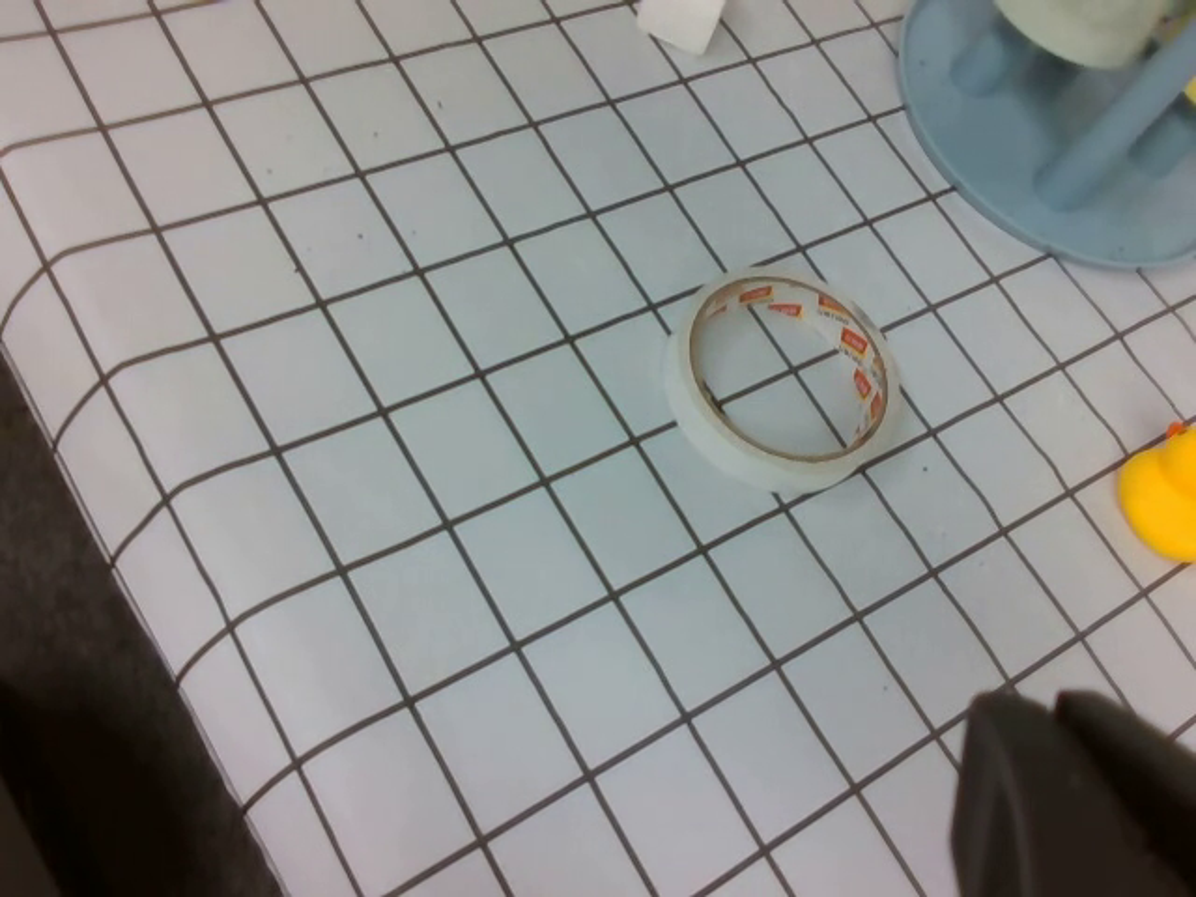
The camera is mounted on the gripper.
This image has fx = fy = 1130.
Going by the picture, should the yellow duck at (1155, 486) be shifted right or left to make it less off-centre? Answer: Left.
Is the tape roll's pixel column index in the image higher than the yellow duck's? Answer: No.
